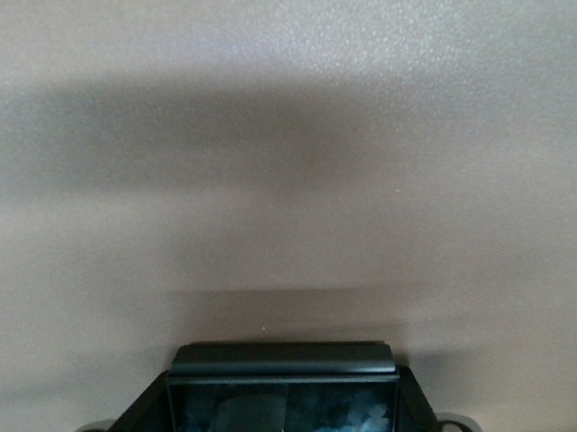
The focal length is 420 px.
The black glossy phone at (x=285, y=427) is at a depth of 132 mm.
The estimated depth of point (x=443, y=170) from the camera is 118 mm.
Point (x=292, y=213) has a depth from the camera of 124 mm.
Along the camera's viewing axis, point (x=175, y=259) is 129 mm out.
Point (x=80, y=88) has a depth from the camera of 116 mm.
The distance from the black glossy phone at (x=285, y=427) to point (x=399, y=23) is 124 mm.
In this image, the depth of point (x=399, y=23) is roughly 108 mm.
